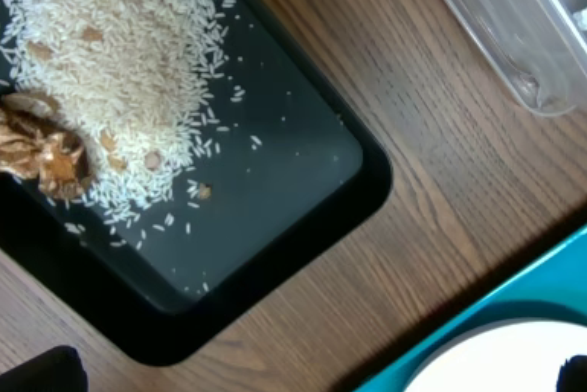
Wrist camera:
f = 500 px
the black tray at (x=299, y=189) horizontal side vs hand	Left.
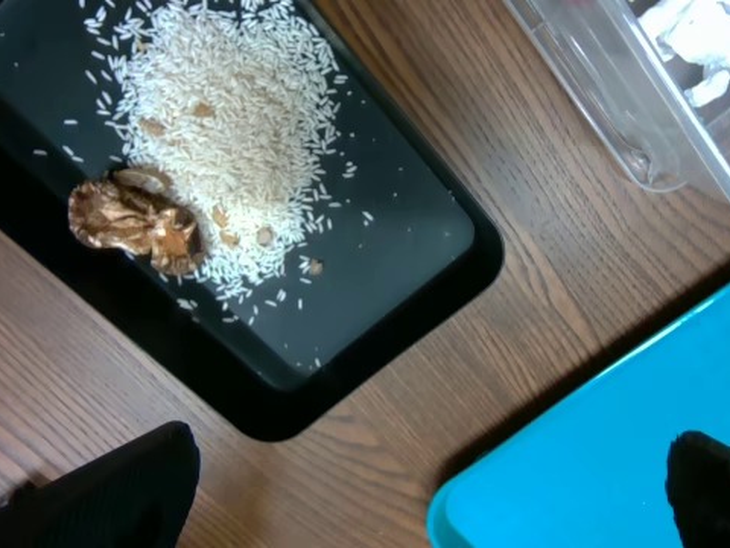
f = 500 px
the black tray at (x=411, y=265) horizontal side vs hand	Left.
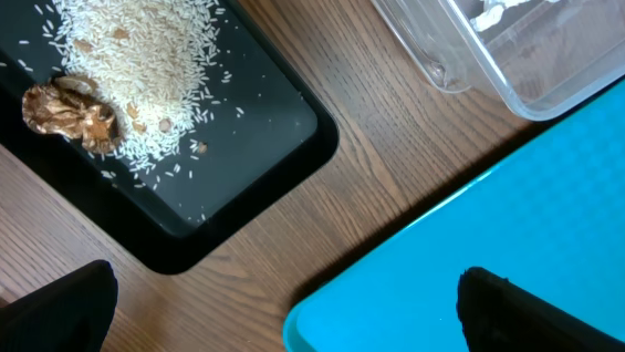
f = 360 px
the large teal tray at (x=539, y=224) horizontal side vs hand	Right.
